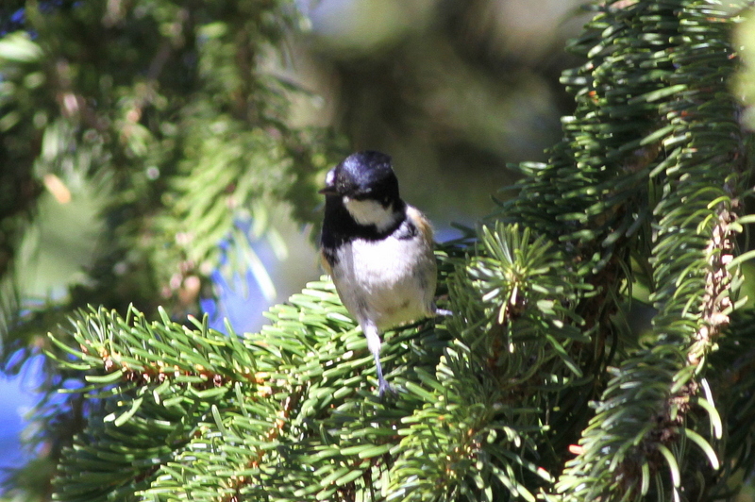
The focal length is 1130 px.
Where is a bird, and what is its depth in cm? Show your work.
Pixel: (377, 249)
Edges: (356, 153), (394, 393)
Size in pixels = √((394 − 356)² + (393 − 153)²) = 243 px
True size ≈ 9.8 cm
Depth = focal length × true size ÷ size in pixels = 1130 × 9.8 ÷ 243 = 45.6 cm
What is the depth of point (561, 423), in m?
0.36
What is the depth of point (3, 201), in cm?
50.8
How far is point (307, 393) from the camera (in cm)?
37.1
